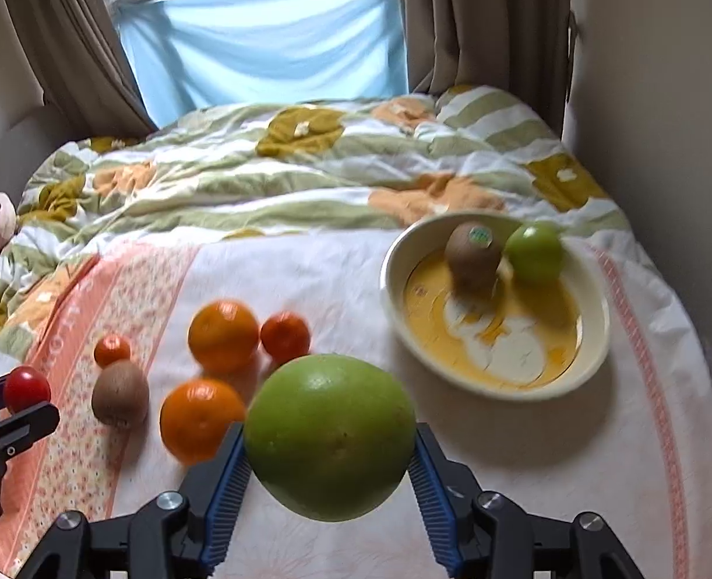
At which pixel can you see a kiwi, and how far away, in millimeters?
(120, 393), 217 millimeters

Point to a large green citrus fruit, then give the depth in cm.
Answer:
[330, 445], 7.9 cm

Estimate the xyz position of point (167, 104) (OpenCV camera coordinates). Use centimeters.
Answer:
(-81.9, -87.8, 130.5)

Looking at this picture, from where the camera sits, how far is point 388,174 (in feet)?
2.500

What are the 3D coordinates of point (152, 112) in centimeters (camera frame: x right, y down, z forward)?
(-88.7, -84.4, 129.0)

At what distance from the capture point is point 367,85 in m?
1.296

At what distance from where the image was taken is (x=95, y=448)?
0.222 m

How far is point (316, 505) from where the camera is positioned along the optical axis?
79 mm

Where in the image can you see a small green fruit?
(534, 252)

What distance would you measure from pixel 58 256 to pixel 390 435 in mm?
1073

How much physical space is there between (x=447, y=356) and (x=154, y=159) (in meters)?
1.093

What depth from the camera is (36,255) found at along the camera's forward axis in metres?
0.693

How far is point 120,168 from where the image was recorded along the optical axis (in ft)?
3.029

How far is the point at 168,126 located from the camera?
1.218m

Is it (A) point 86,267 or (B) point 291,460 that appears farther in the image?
(A) point 86,267

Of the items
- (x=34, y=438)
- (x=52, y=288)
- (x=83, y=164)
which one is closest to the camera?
(x=34, y=438)

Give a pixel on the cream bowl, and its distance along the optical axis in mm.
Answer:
[589,363], 218 mm

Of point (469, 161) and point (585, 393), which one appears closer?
point (585, 393)

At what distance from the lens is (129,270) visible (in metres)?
0.370

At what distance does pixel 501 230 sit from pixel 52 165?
1433mm

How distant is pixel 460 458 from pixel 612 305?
225mm
